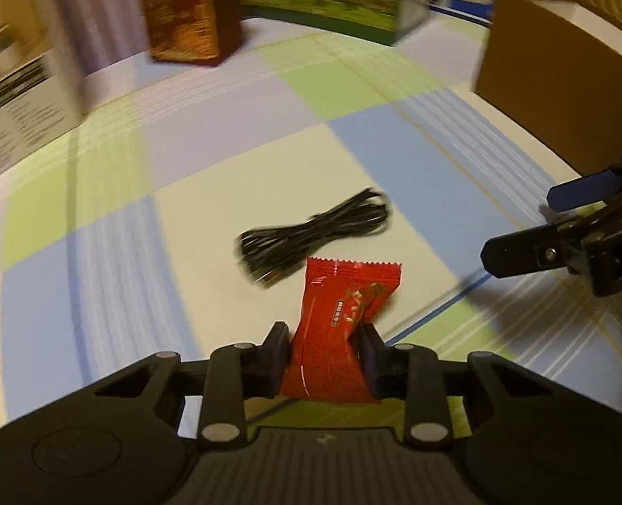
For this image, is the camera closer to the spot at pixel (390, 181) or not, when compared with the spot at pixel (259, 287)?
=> no
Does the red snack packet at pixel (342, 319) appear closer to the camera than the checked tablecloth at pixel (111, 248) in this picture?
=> yes
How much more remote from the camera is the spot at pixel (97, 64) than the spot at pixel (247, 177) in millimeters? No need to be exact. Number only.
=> 125
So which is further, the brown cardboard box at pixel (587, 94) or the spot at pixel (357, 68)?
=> spot at pixel (357, 68)
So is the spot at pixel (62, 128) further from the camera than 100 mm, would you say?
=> yes
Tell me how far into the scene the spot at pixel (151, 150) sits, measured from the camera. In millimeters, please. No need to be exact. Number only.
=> 260
